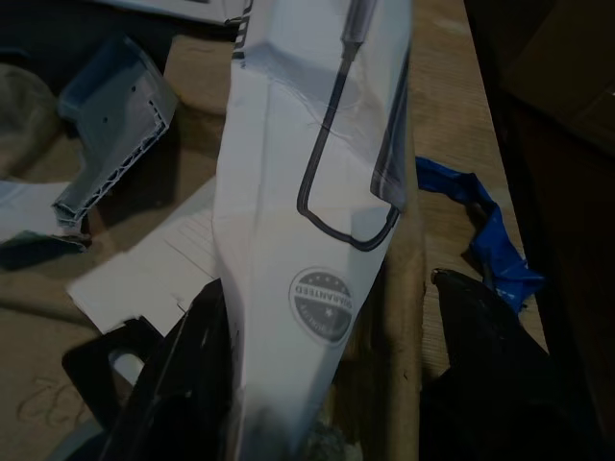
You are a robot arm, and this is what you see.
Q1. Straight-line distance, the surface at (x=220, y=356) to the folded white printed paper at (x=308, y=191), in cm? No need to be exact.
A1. Around 4 centimetres

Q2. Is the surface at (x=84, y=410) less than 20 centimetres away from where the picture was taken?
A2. Yep

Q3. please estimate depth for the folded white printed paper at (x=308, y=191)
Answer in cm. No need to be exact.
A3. Around 9 centimetres

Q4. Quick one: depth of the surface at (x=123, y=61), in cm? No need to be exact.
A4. Around 16 centimetres

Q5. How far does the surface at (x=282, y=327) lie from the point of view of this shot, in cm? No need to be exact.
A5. Around 7 centimetres

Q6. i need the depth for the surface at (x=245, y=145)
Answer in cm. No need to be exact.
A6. Around 10 centimetres

